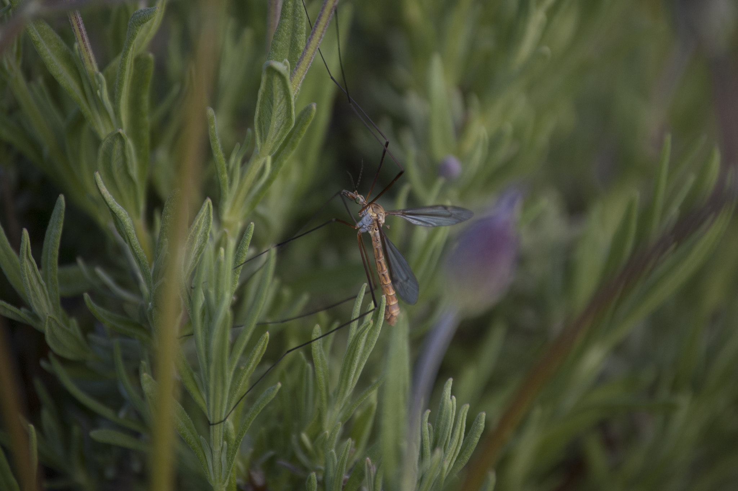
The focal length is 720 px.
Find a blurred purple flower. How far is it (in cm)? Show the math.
Pixel: (468, 290)
Edge pixels: (408, 436), (516, 190)
Size in the image = sqrt((516 - 408)**2 + (436 - 190)**2) = 269 px
Real size ~ 4.7 cm
Distance = focal length * real size / size in the image = 720 * 4.7 / 269 = 12.6 cm
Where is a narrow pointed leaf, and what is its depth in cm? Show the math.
Pixel: (53, 251)
Edge pixels: (52, 304), (60, 195)
Size in the image = sqrt((60 - 52)**2 + (304 - 195)**2) = 109 px
Real size ~ 1.7 cm
Distance = focal length * real size / size in the image = 720 * 1.7 / 109 = 11.2 cm
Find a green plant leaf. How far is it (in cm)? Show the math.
Pixel: (394, 398)
Edge pixels: (388, 478), (401, 315)
Size in the image = sqrt((401 - 388)**2 + (478 - 315)**2) = 164 px
Real size ~ 2.4 cm
Distance = focal length * real size / size in the image = 720 * 2.4 / 164 = 10.5 cm
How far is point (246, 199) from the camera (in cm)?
11.8
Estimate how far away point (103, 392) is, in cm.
13.5
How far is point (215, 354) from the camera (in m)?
0.103
